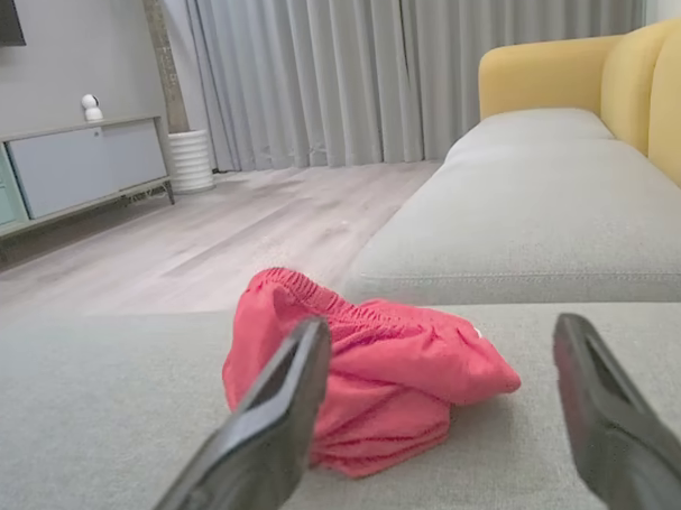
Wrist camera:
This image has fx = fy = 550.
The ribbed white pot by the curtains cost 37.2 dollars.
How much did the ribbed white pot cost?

The ribbed white pot cost 37.2 dollars.

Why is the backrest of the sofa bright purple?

It isn't purple; it's yellow.

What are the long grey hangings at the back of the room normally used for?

They are curtains, used to block light and give privacy.

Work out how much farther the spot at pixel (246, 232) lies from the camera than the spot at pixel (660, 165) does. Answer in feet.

From the viewpoint, the spot at pixel (246, 232) is farther than the spot at pixel (660, 165) by approximately 4 feet.

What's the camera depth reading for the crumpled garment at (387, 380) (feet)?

The crumpled garment at (387, 380) is at a depth of 1 foot.

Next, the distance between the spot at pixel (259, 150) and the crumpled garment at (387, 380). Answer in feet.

A straight line from the spot at pixel (259, 150) to the crumpled garment at (387, 380) would be 14 feet long.

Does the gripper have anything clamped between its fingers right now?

No, its fingers are open.

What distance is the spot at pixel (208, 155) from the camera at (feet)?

The camera sees the spot at pixel (208, 155) at a depth of 12 feet.

